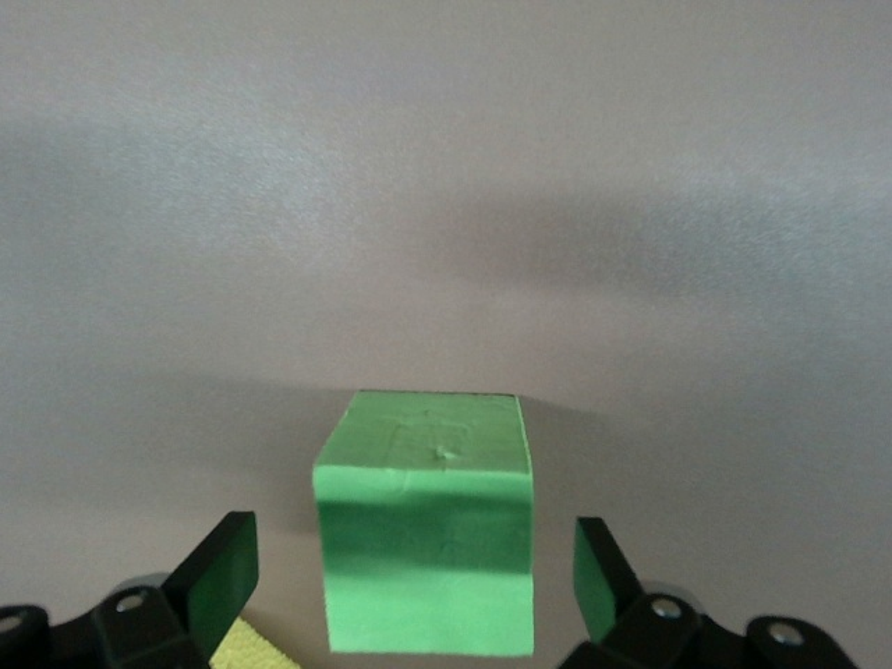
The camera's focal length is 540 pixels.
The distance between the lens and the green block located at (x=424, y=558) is 15 cm.
